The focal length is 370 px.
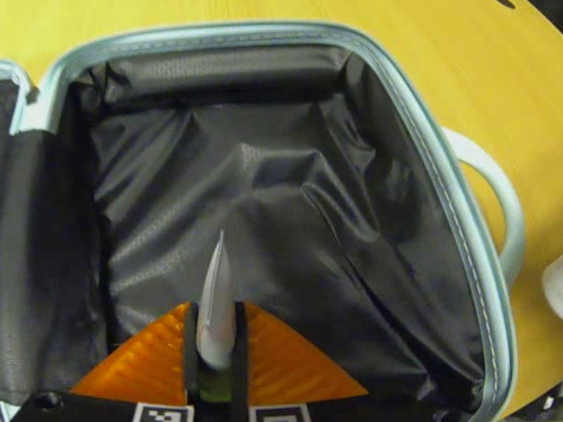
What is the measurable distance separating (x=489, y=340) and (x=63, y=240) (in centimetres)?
22.7

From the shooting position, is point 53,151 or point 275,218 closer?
point 53,151

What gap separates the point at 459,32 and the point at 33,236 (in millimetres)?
535

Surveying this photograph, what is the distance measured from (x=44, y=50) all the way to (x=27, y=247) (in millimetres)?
260

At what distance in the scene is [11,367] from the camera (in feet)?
0.35

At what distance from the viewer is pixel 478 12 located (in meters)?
0.45

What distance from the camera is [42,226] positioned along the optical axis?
0.15m

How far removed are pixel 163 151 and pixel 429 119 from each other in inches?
6.82

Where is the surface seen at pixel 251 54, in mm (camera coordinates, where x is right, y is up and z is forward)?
(-18, 118, 219)

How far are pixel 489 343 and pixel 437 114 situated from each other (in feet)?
0.81

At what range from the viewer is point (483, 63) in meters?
0.38

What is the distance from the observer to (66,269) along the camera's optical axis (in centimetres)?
15.8

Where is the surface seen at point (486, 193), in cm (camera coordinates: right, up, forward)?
(18.1, 1.0, 28.1)

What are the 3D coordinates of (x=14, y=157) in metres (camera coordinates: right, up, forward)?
(-0.140, 0.028, 0.150)

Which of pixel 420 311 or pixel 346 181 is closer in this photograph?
pixel 420 311

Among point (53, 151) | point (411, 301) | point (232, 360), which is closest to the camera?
point (232, 360)

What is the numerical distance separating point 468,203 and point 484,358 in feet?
0.31

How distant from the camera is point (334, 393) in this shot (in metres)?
0.09

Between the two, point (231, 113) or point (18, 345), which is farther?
point (231, 113)

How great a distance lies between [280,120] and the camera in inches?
10.03

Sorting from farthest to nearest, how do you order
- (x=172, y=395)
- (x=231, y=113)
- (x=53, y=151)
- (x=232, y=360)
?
(x=231, y=113)
(x=53, y=151)
(x=232, y=360)
(x=172, y=395)

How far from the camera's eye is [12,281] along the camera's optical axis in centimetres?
12.7

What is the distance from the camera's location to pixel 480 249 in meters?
0.17
